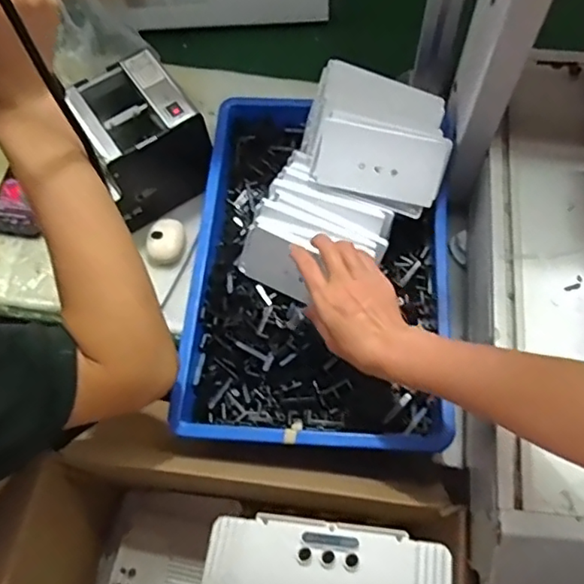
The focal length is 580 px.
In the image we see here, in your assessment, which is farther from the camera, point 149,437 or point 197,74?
point 197,74

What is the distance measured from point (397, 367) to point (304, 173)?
0.919ft

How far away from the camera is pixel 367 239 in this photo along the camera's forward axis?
2.118ft

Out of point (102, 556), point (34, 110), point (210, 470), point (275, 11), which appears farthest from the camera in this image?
point (275, 11)

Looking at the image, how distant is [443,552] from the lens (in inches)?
17.49

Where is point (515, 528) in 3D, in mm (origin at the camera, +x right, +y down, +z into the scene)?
(185, 195, 474)

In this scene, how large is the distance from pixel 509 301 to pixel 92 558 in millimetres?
612

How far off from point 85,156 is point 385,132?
0.312 meters

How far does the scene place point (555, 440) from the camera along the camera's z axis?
387 mm

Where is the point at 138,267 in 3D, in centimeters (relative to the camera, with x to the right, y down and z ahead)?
(-13.5, -2.2, 52.2)

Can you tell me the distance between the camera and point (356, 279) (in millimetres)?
554

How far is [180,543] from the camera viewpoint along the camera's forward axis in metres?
0.782

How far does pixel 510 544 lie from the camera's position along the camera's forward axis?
49.5 cm

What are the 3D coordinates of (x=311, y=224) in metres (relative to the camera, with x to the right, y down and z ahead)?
(0.022, -0.076, 0.647)

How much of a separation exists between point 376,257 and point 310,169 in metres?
0.133

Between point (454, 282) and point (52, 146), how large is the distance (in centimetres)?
47.4

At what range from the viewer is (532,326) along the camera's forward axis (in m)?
0.542

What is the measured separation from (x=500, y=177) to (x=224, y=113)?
357mm

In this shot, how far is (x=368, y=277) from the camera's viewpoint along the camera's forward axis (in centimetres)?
55.4

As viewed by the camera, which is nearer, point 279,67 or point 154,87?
point 154,87

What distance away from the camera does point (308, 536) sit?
0.459 meters

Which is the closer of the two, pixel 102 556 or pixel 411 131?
pixel 411 131

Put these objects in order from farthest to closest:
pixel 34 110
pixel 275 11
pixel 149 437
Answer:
1. pixel 275 11
2. pixel 149 437
3. pixel 34 110
